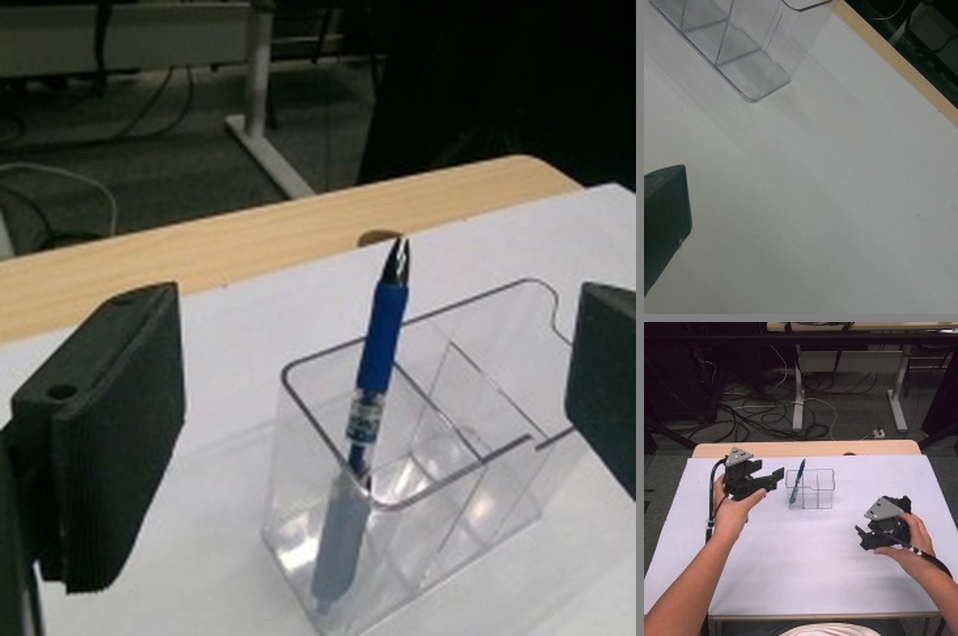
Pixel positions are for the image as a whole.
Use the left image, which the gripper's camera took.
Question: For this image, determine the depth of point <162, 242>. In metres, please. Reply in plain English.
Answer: The distance between the lens and point <162, 242> is 0.449 metres.

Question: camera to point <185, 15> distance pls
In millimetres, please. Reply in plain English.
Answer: The range from the camera to point <185, 15> is 1506 millimetres.

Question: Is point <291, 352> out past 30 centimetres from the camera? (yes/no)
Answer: Yes

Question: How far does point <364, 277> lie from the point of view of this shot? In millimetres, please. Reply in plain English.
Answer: From the viewpoint of this photo, point <364, 277> is 412 millimetres away.

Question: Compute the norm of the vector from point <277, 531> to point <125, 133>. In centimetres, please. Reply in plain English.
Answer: The actual distance between point <277, 531> and point <125, 133> is close to 174.7 centimetres.

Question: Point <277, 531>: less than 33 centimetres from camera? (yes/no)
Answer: Yes

